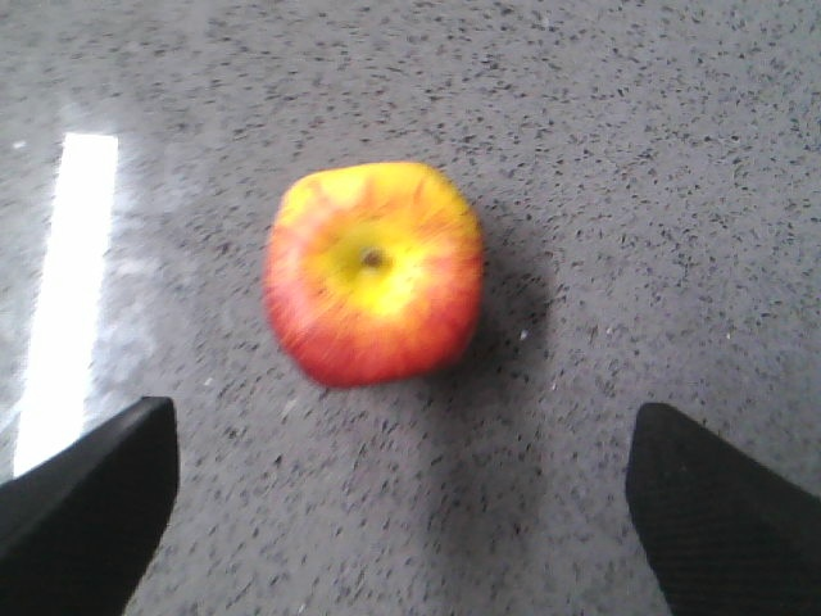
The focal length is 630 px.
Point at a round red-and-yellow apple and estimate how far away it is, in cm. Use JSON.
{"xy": [372, 279], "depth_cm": 18.0}
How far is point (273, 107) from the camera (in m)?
0.251
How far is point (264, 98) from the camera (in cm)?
25.1
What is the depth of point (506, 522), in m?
0.232
